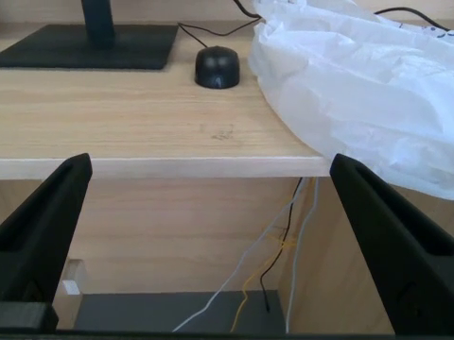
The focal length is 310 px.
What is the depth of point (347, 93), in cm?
19.9
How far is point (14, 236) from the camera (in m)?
0.086
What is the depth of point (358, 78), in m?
0.193
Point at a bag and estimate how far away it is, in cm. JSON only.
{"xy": [376, 86], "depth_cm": 18.6}
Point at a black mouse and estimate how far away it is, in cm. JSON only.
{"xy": [217, 60], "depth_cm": 32.9}
